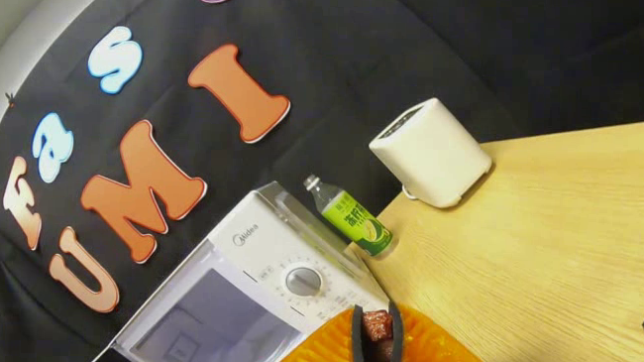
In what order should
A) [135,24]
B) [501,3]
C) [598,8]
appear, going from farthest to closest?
[135,24] → [501,3] → [598,8]

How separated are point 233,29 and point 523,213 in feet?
2.997

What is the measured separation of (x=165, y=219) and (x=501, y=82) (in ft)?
3.515

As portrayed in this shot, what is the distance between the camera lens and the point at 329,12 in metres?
0.823

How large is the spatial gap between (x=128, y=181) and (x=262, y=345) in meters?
0.664

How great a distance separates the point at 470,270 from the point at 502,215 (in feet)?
0.316

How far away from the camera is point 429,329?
106mm

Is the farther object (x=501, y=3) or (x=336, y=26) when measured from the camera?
(x=336, y=26)

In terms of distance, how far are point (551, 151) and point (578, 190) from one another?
0.129 m

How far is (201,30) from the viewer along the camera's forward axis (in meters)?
0.826

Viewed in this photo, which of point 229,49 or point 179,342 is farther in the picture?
point 229,49

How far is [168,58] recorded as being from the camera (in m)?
0.825

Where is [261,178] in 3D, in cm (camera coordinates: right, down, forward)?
(-16.5, -0.8, 84.6)

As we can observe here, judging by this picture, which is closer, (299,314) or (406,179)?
(299,314)

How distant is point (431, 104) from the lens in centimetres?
45.7

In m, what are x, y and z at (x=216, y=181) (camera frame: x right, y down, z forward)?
(-0.292, 0.006, 0.843)

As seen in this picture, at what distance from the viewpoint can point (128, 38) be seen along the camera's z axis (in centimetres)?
81.8

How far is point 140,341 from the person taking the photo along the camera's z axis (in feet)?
1.288

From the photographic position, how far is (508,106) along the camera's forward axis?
0.805 m

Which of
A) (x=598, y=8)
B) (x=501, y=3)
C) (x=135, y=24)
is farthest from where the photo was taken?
(x=135, y=24)

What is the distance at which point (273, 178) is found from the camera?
84.5 cm

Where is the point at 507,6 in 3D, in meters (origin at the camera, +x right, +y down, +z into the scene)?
(0.431, -0.479, 0.557)

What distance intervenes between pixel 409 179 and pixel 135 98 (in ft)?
2.745
